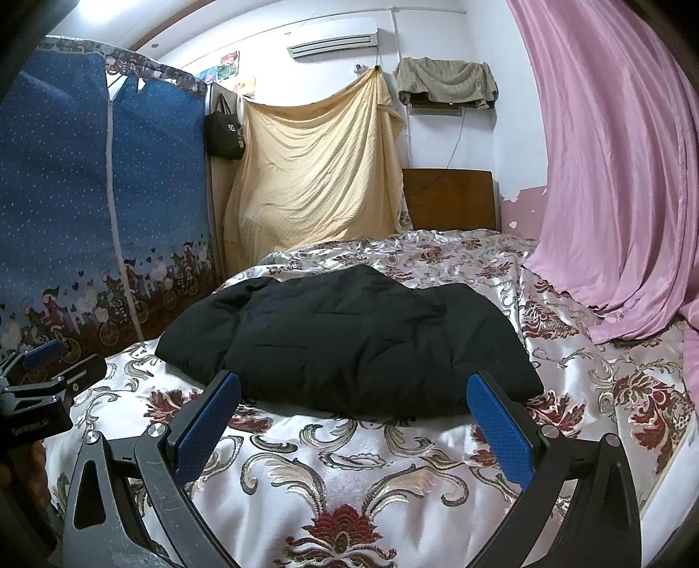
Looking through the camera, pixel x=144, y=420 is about 18.4 cm away.
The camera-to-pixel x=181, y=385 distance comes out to 31.6 cm.
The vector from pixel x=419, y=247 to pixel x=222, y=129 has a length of 139.3 cm.
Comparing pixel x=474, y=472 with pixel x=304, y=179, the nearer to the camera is pixel x=474, y=472.
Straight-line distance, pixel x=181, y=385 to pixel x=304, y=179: 157.6 cm.
